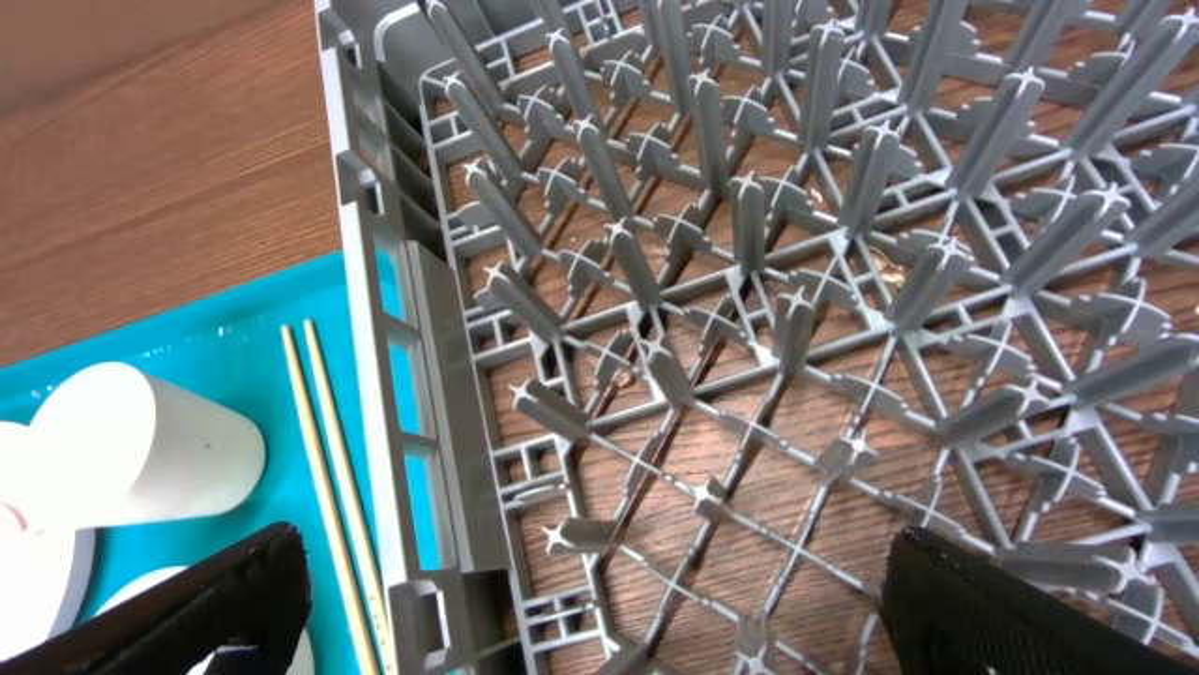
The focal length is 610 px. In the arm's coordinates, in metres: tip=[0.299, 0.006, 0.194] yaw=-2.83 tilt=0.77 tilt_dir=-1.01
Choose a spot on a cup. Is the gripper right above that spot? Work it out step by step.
Cup: at (160, 450)
Where the gripper would land: (693, 541)
Offset right in the image ≈ -0.235 m
Offset up in the image ≈ 0.037 m
Image right, in the arm's axes = (cos(yaw), sin(yaw)) = (cos(-2.83), sin(-2.83)) = (-0.952, -0.307)
Image up, in the arm's axes = (-sin(yaw), cos(yaw)) = (0.307, -0.952)
Move = offset right * image right + offset up * image up = -0.235 * (-0.952, -0.307) + 0.037 * (0.307, -0.952) = (0.235, 0.037) m
Target = tip + move = (0.299, 0.006) + (0.235, 0.037) = (0.534, 0.043) m
Length of the move = sqrt(0.235^2 + 0.037^2) = 0.238 m
Lined up (within 0.02 m)? 0.238 >= 0.02, so no
